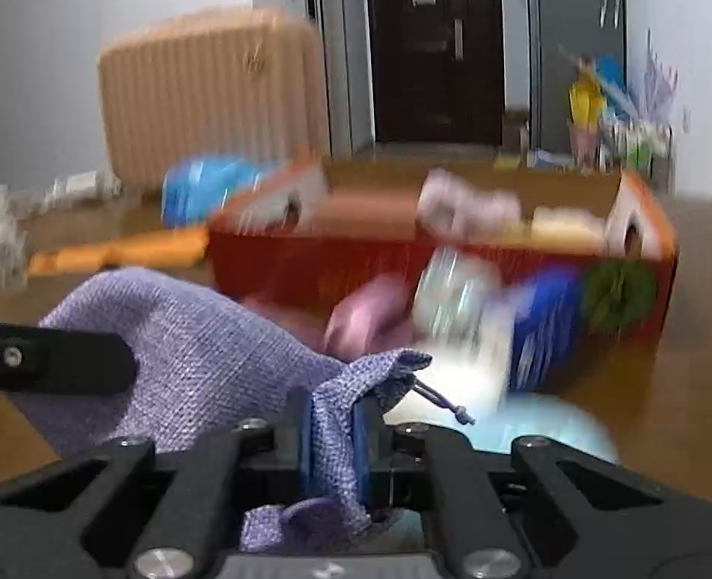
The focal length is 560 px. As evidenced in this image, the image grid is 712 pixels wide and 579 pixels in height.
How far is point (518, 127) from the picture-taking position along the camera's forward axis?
438.6 centimetres

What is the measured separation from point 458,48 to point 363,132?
1.099 meters

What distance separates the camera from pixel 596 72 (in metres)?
2.402

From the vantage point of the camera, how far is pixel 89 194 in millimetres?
755

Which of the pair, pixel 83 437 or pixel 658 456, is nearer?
pixel 83 437

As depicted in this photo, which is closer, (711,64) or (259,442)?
(259,442)

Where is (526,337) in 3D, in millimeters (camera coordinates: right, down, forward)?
(89, 25, 280)

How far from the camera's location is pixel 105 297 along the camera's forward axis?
0.595 feet

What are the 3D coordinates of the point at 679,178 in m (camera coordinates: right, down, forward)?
(1.167, -0.387, 1.732)

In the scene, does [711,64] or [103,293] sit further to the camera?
[711,64]

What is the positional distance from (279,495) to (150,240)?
0.532 meters

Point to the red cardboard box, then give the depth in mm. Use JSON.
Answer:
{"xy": [330, 254], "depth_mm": 380}

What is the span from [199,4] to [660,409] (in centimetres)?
302.6

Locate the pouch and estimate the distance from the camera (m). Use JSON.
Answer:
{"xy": [180, 351], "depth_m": 0.181}

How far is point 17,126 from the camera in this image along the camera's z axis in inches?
129.18

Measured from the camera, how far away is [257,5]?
8.651 ft

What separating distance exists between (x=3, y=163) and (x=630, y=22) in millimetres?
4200

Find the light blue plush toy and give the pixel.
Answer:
[554, 430]

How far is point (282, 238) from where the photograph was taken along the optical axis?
0.385 meters

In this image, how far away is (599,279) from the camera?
31.6cm
